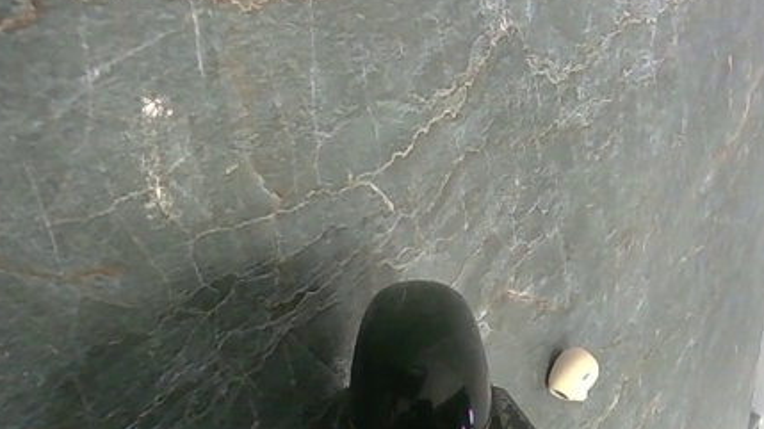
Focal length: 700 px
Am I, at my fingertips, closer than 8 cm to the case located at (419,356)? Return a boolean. true
